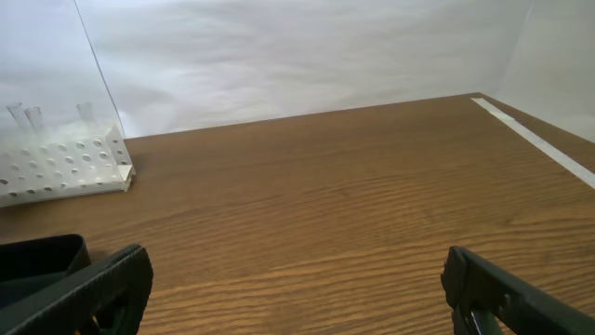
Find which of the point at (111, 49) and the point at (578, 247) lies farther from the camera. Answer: the point at (111, 49)
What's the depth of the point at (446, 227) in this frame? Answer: 340 mm
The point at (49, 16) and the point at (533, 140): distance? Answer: 797 mm
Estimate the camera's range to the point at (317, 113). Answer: 644 mm
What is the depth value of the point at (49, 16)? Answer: 466 mm
